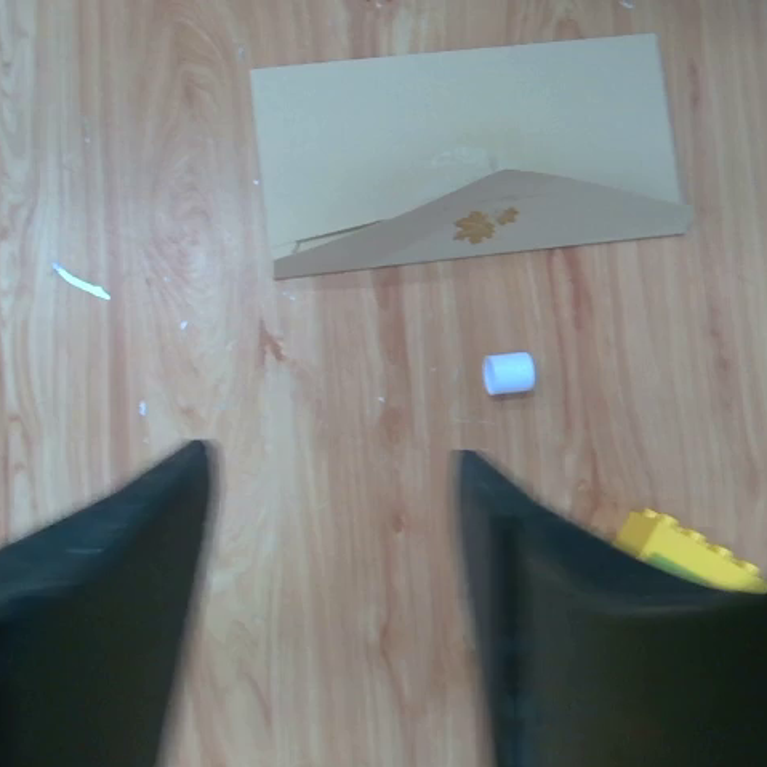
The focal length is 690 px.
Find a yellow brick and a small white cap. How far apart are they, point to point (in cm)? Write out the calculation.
Yellow brick: at (689, 553), depth ≈ 32.7 cm
Small white cap: at (509, 373), depth ≈ 33.9 cm
Offset in the image plane ≈ 12.0 cm
Depth offset = 33.9 − 32.7 = 1.2 cm
Straight-line distance = √(offset in the image plane² + depth offset²) = √(12.0² + 1.2²) = 12.1 cm
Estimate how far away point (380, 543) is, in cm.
35.0
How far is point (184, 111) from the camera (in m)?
0.353
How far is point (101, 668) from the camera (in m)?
0.085
